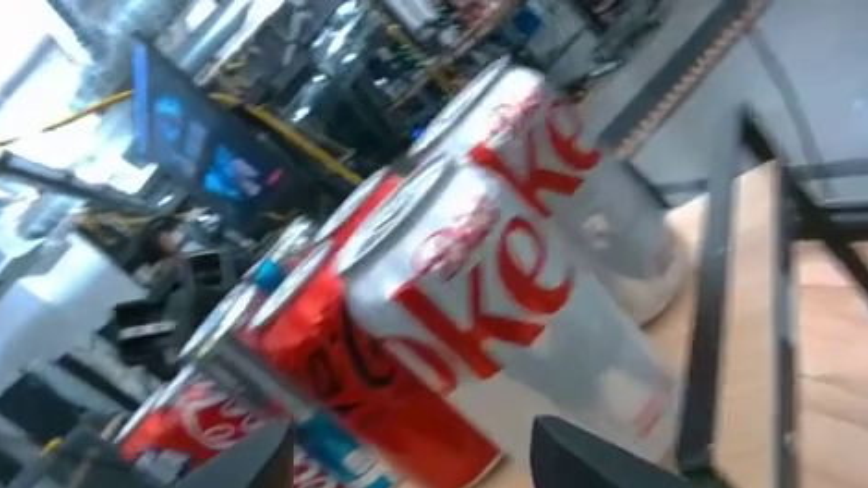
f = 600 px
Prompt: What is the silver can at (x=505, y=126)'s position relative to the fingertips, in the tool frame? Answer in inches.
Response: Right by 1.7 inches / up by 2.0 inches / forward by 5.8 inches.

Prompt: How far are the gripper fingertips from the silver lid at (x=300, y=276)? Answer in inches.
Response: Approx. 6.5 inches.

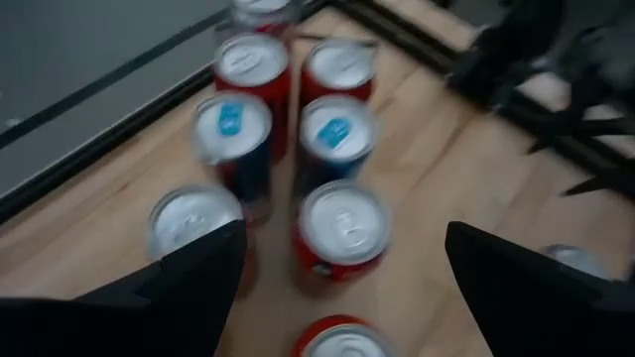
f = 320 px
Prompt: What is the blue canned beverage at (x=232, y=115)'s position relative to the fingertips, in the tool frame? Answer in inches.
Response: Left by 2.6 inches / up by 1.0 inches / forward by 4.5 inches.

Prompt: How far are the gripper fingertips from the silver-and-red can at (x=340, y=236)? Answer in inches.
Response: Approx. 3.3 inches.

